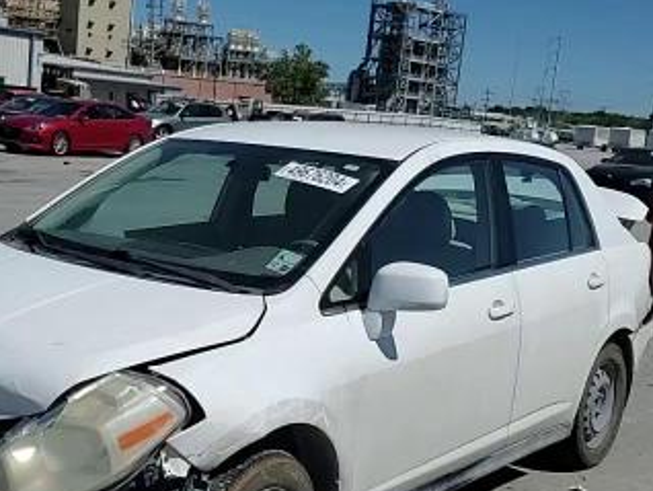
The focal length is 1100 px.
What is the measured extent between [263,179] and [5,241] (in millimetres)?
1087

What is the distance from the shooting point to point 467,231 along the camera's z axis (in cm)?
472

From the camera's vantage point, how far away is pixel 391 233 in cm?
420

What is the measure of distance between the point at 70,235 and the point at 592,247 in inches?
105

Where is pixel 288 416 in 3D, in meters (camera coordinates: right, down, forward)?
(-0.12, 0.53, 3.41)

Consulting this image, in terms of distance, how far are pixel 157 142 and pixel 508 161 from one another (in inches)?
63.2

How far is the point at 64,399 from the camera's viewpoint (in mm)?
3053

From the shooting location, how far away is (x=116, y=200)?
472cm

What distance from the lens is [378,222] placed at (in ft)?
13.5

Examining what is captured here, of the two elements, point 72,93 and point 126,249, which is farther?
point 72,93

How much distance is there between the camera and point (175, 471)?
3.09 metres

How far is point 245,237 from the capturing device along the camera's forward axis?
14.0 feet

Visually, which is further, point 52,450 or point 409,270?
point 409,270

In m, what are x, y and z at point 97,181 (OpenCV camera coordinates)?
(-1.03, -0.29, 4.90)

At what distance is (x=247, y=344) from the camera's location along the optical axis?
3.43m

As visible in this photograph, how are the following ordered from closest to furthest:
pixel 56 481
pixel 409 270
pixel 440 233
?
pixel 56 481 < pixel 409 270 < pixel 440 233

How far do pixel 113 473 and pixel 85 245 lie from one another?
57.1 inches

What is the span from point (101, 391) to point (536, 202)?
2.83 m

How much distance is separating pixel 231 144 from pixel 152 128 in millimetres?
33589

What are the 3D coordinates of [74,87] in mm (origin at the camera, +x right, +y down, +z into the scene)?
(-18068, -11416, 78517)

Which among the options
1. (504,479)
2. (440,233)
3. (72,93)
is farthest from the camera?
(72,93)

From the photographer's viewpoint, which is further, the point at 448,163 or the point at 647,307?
the point at 647,307

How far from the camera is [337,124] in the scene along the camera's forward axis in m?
5.10
